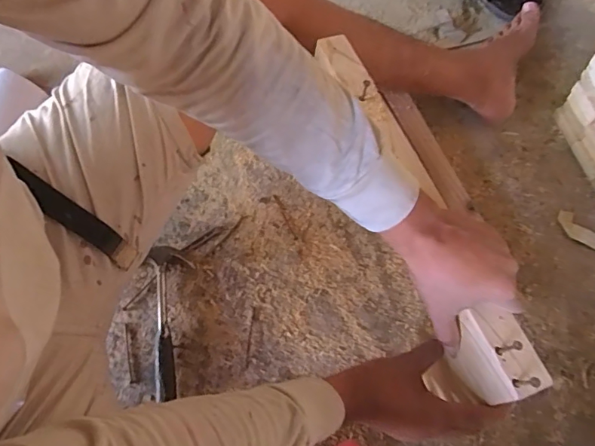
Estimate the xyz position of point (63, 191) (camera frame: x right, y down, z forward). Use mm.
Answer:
(-222, -30, 444)

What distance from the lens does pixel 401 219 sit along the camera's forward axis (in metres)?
0.40

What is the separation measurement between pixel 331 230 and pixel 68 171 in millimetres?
405

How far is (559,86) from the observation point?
84.8 centimetres

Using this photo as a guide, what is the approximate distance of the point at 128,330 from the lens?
68.3cm

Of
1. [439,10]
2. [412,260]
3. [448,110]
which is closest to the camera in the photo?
[412,260]

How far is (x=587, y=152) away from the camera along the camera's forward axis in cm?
76.9

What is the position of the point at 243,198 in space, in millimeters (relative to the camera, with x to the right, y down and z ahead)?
(-89, -40, 770)

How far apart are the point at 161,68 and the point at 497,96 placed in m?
0.63

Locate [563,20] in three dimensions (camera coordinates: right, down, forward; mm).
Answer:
(512, -390, 930)

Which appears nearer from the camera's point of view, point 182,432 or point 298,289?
point 182,432

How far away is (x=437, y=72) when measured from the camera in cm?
72.5

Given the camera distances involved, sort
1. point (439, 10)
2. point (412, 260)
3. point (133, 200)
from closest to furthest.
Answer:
1. point (412, 260)
2. point (133, 200)
3. point (439, 10)

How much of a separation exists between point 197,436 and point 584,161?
72.4 cm

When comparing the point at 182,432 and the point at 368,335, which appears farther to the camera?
the point at 368,335

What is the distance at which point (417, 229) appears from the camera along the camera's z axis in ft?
1.34

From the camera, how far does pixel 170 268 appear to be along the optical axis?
0.72 metres

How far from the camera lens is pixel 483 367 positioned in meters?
0.44

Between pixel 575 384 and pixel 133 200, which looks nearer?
pixel 133 200

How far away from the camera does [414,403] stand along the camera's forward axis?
45.5 cm

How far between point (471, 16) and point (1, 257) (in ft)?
3.07

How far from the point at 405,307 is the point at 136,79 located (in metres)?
0.50

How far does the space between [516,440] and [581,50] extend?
2.232ft
